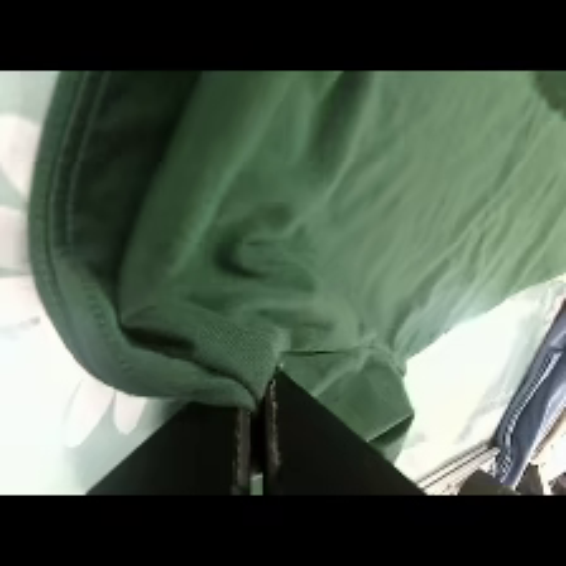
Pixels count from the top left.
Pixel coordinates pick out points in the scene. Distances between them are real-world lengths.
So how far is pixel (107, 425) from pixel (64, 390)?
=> 0.026 metres.
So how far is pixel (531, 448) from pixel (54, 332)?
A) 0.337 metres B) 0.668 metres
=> B)
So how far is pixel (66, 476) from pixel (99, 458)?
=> 0.012 metres.
